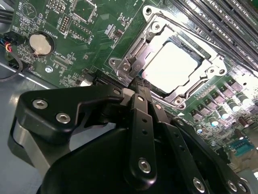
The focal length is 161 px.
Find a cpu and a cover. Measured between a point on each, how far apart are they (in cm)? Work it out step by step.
Cpu: at (173, 66), depth ≈ 15.2 cm
Cover: at (159, 41), depth ≈ 13.9 cm
Difference in the image plane ≈ 2.5 cm
Depth difference = 15.2 - 13.9 = 1.3 cm
Total distance = √(difference in the image plane² + depth difference²) = √(2.5² + 1.3²) = 2.8 cm
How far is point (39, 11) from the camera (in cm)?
13.7
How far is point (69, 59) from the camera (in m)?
0.161
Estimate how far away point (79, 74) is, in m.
0.170
